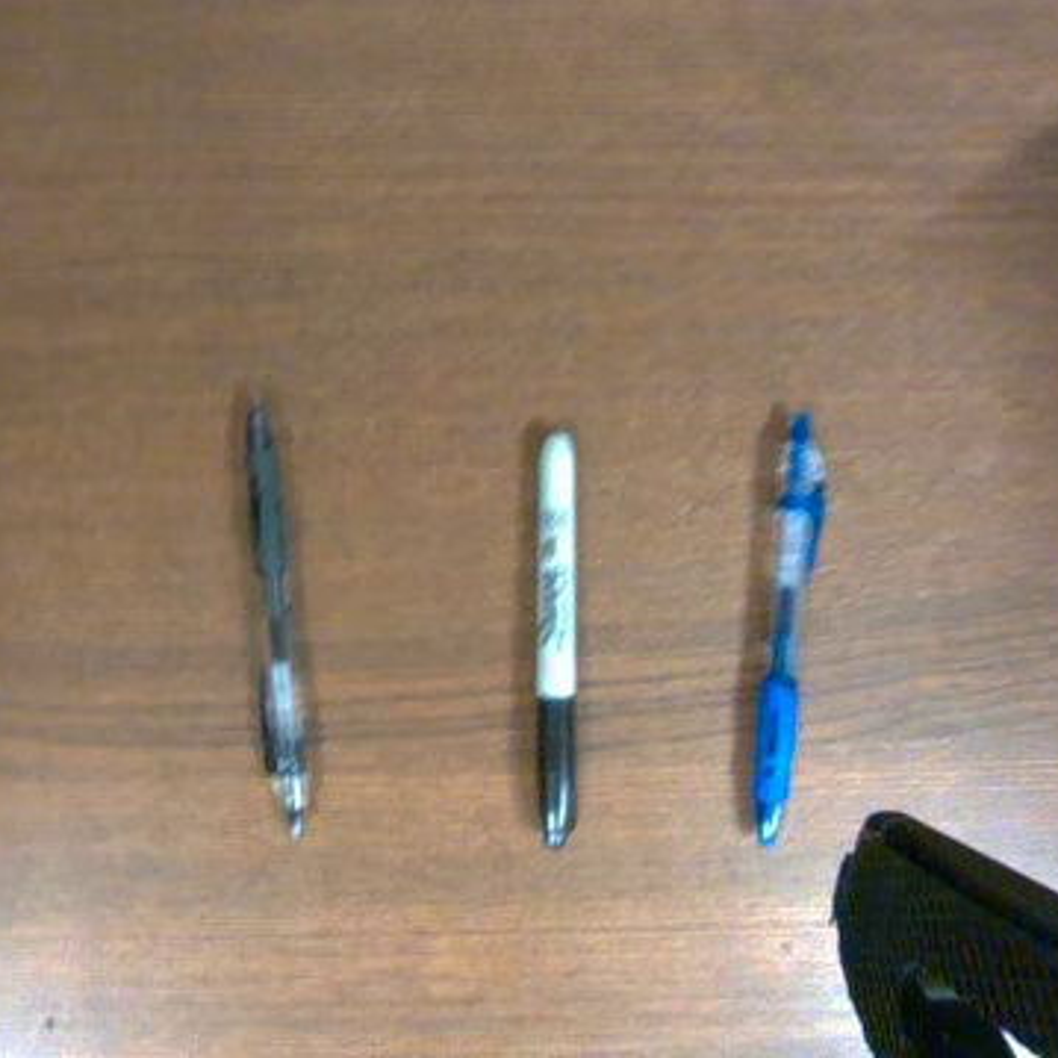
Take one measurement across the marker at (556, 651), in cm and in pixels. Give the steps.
Physical size ≈ 13.7 cm
Edges: (556, 434), (556, 847)
Size in pixels = 847 - 434 = 413 px
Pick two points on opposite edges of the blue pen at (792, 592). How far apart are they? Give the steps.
Physical size ≈ 14.5 cm
Edges: (770, 844), (809, 416)
Size in pixels = √((809 - 770)² + (844 - 416)²) = 430 px
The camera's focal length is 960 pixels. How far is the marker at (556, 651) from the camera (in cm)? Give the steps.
Depth = focal length × physical size / size in pixels = 960 × 13.7 / 413 = 31.8 cm
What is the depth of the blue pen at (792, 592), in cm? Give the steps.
Depth = focal length × physical size / size in pixels = 960 × 14.5 / 430 = 32.4 cm
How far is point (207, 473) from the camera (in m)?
0.33
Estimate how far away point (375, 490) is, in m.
0.33
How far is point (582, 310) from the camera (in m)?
0.33
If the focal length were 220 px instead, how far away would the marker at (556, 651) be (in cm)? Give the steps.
Depth = focal length × physical size / size in pixels = 220 × 13.7 / 413 = 7.3 cm
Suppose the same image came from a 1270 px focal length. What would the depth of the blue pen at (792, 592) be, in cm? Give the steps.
Depth = focal length × physical size / size in pixels = 1270 × 14.5 / 430 = 42.8 cm
